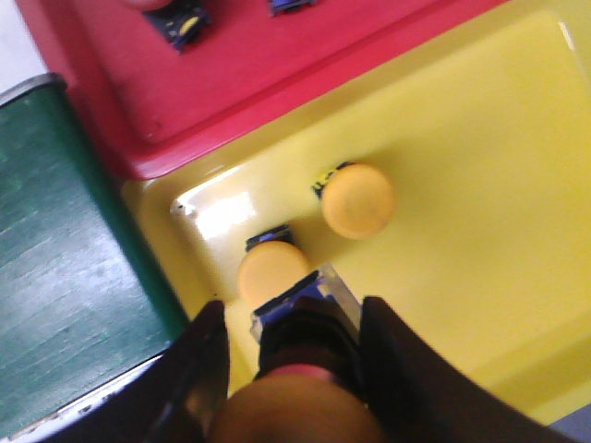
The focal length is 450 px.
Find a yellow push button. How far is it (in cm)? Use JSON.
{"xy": [357, 194], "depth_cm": 22.9}
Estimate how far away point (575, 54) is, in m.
0.296
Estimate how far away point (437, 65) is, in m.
0.294
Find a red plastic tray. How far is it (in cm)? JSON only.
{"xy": [157, 106], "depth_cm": 29.9}
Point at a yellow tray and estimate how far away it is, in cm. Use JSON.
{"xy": [475, 120], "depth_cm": 29.9}
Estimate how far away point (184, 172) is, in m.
0.276
